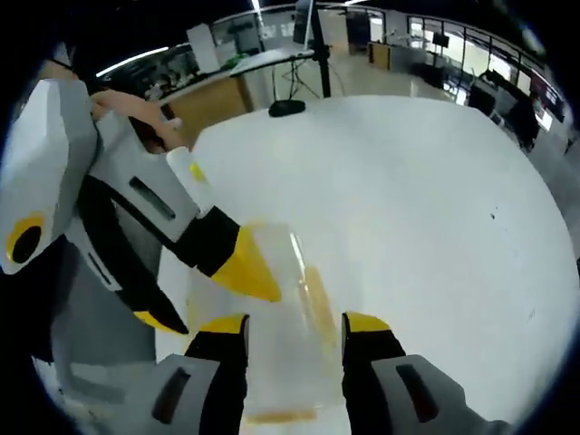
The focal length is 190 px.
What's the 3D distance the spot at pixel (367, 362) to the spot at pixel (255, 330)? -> 0.17 m.
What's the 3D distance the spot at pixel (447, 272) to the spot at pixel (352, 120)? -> 0.38 m.
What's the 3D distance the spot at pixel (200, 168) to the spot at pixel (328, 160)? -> 0.27 m.
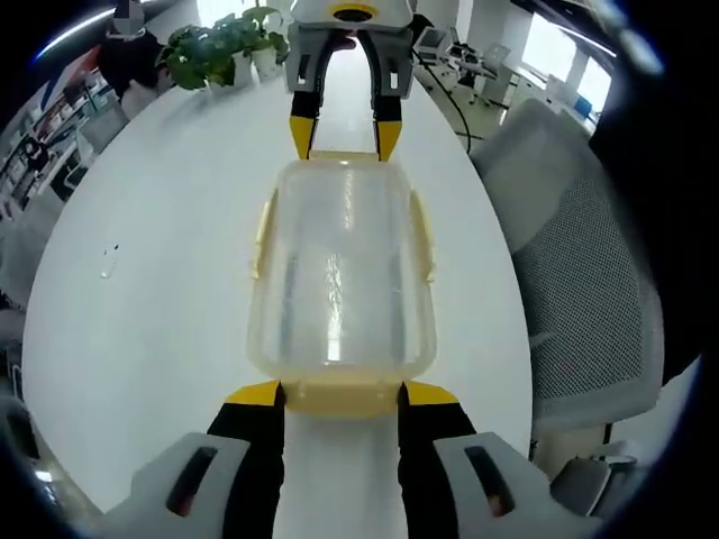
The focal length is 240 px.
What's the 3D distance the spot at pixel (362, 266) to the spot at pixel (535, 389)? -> 0.25 m.
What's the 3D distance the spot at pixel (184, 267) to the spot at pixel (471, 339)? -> 0.33 m.
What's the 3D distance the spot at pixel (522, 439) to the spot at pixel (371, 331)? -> 0.22 m.
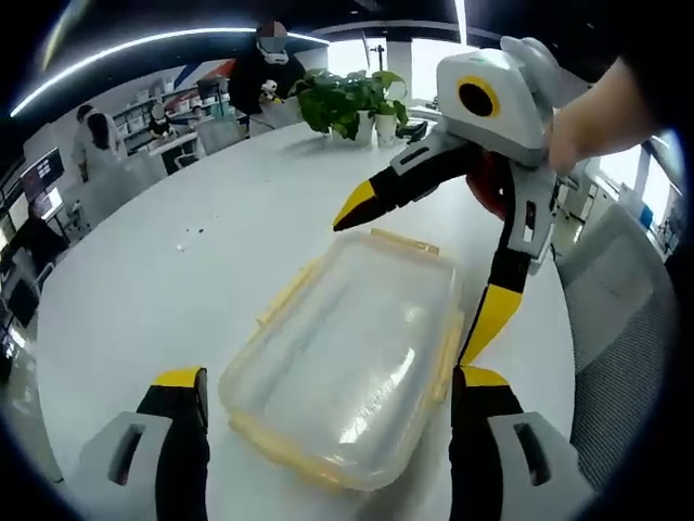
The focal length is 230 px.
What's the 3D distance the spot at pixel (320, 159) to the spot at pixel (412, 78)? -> 5.41 m.
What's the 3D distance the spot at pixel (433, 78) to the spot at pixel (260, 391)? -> 5.90 m.
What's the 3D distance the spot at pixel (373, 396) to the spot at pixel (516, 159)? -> 0.20 m.
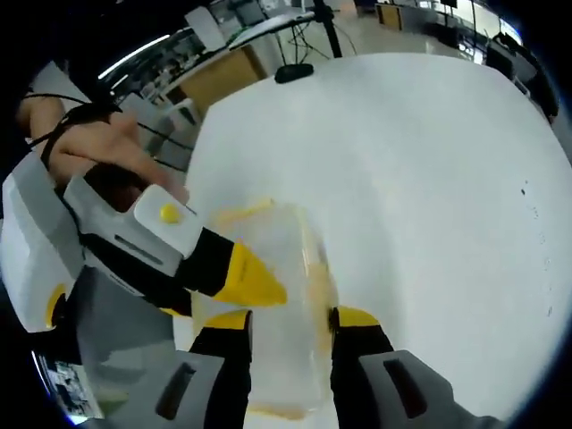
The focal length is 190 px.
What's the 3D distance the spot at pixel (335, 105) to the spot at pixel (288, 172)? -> 0.16 m.
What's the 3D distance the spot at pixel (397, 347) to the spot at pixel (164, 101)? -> 2.37 m.
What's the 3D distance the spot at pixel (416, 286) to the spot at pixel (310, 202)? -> 0.16 m.
